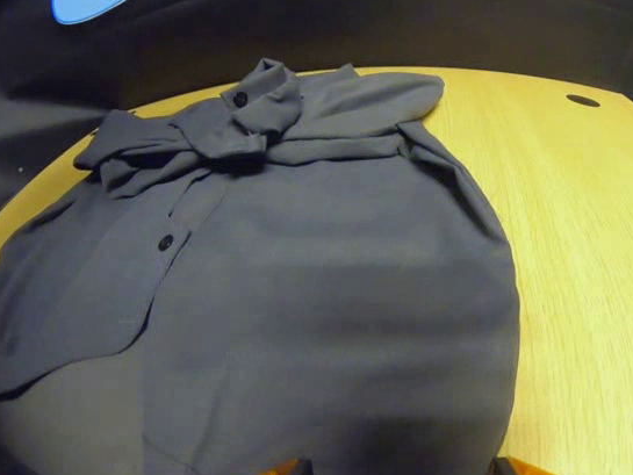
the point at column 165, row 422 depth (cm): 14.8
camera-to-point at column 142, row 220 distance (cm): 29.0
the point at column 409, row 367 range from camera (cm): 14.5
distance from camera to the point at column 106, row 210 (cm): 33.1
